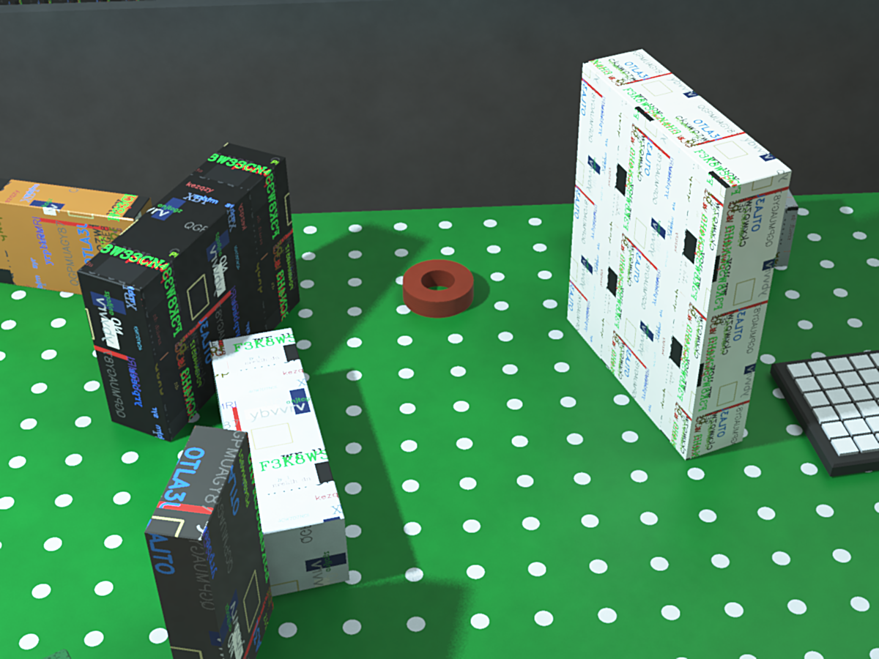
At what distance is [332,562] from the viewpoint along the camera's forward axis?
947mm

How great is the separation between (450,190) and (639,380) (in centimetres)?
58.0

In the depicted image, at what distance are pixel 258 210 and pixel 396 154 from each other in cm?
48.9

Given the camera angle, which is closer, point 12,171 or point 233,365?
point 233,365

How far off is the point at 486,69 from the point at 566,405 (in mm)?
545

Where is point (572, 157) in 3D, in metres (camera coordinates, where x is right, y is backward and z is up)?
(0.163, -1.590, 0.210)

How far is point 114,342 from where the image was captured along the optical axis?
1.035 meters

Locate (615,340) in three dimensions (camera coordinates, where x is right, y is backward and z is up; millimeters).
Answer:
(152, -1119, -10)

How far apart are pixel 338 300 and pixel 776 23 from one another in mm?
636

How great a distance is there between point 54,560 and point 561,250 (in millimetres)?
573

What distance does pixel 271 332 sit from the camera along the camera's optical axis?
3.558 feet

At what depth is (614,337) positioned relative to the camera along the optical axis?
3.674ft

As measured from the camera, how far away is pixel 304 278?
125.8 centimetres

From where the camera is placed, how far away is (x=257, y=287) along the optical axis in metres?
1.147

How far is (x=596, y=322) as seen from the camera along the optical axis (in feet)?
3.757

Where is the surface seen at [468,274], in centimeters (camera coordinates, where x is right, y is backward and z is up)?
(2.7, -122.7, 5.2)

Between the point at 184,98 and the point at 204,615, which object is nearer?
the point at 204,615

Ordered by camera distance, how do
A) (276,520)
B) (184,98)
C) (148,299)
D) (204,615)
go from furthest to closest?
(184,98) > (148,299) > (276,520) > (204,615)

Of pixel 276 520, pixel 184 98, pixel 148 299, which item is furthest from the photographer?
pixel 184 98

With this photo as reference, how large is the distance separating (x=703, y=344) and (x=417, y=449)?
0.252m

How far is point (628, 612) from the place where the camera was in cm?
93.7

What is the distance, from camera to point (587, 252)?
3.688 feet
